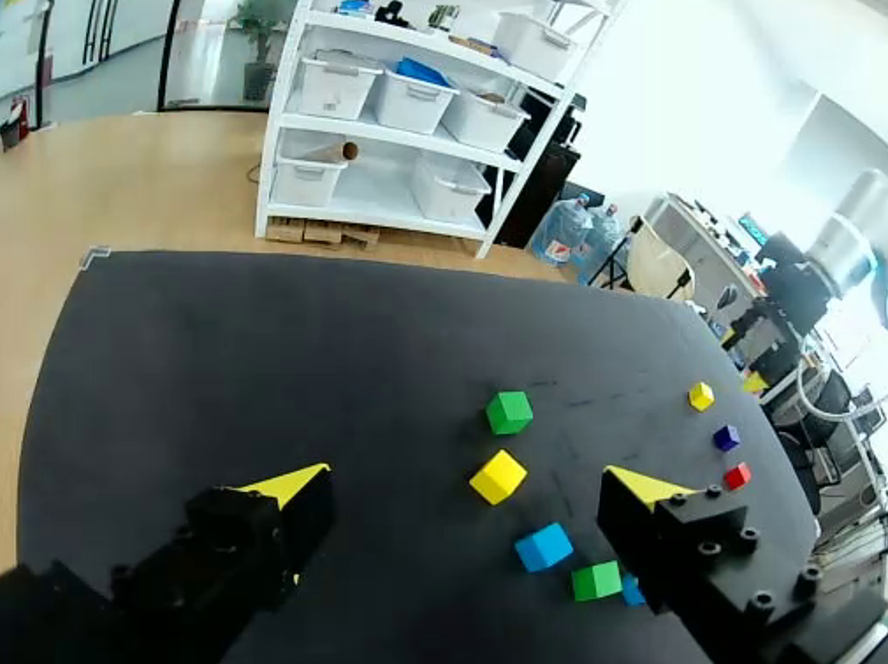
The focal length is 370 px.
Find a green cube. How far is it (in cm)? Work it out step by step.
Location: (509, 411)
Edge pixels: (502, 391), (516, 433)
Size in the image = √((516 − 502)² + (433 − 391)²) = 44 px
Physical size ≈ 4.3 cm
Distance from the camera = focal length × physical size ÷ size in the image = 370 × 4.3 ÷ 44 = 36.2 cm
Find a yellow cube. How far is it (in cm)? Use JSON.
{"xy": [502, 473], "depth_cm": 28.2}
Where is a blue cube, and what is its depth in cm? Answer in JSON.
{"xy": [547, 547], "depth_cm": 25.1}
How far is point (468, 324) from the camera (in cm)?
43.0
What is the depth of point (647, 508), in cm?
7.6
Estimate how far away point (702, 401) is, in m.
0.513
